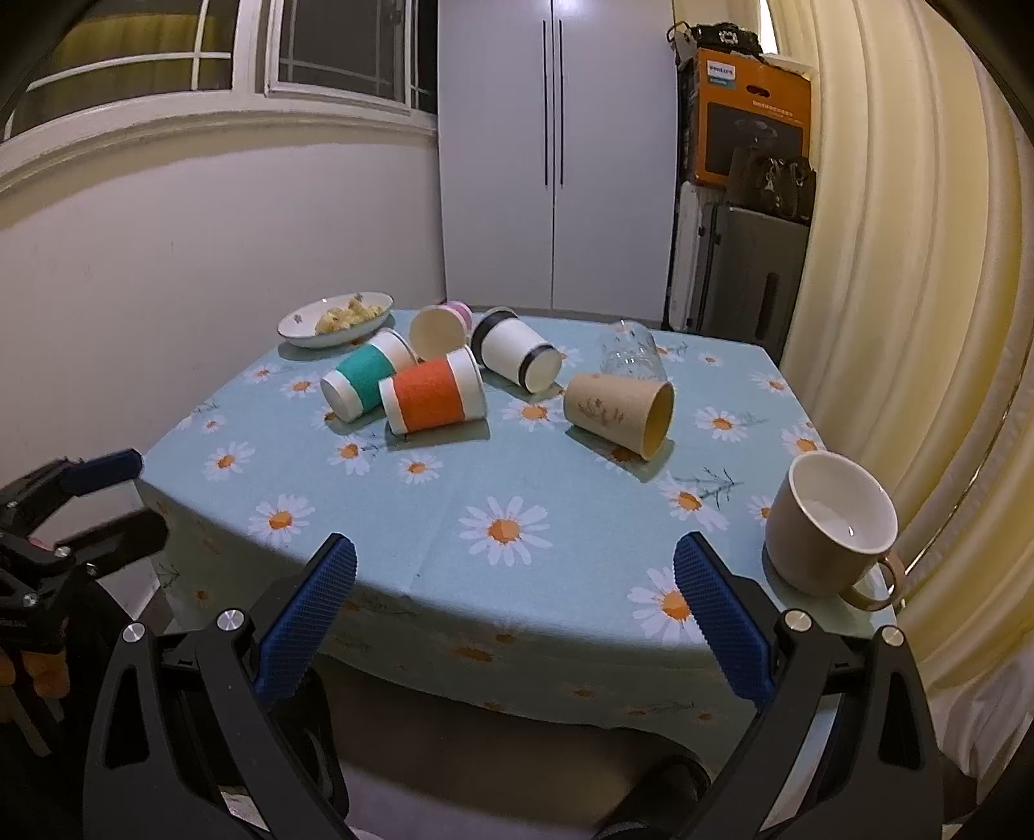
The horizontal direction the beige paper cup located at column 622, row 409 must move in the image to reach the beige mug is right.
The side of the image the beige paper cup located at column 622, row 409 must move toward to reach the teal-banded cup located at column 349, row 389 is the left.
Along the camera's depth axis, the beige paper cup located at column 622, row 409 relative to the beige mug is farther.
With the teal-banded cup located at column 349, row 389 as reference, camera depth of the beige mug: closer.
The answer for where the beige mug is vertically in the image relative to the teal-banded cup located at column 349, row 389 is down.
